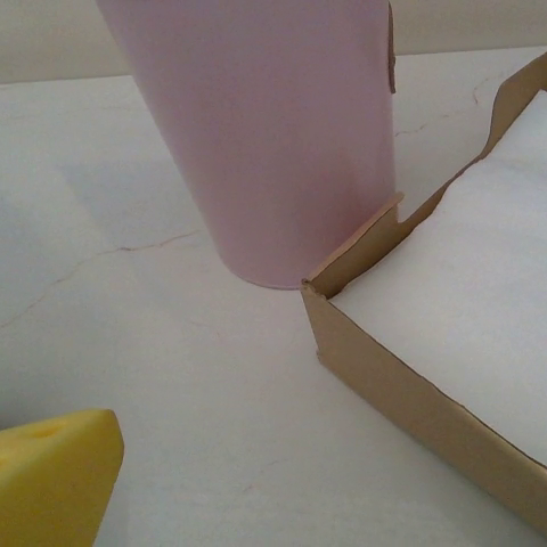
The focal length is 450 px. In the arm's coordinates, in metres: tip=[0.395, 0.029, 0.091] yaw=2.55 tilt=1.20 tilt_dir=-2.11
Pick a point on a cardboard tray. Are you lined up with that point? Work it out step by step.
Cardboard tray: at (418, 394)
Where the gripper would land if lowered straight down: (369, 524)
Error right in the picture ~ 0.019 m
Error up in the picture ~ 0.025 m
Picture right, in the arm's axes = (cos(yaw), sin(yaw)) = (cos(2.55), sin(2.55)) = (-0.830, 0.558)
Picture up, in the arm's axes = (-sin(yaw), cos(yaw)) = (-0.558, -0.830)
Move = error right * picture right + error up * picture up = 0.019 * (-0.830, 0.558) + 0.025 * (-0.558, -0.830) = (-0.030, -0.010) m
Target = tip + move = (0.395, 0.029) + (-0.030, -0.010) = (0.365, 0.019) m
Length of the move = sqrt((-0.030)**2 + (-0.010)**2) = 0.032 m
Lined up (within 0.02 m)? 0.032 >= 0.02, so no
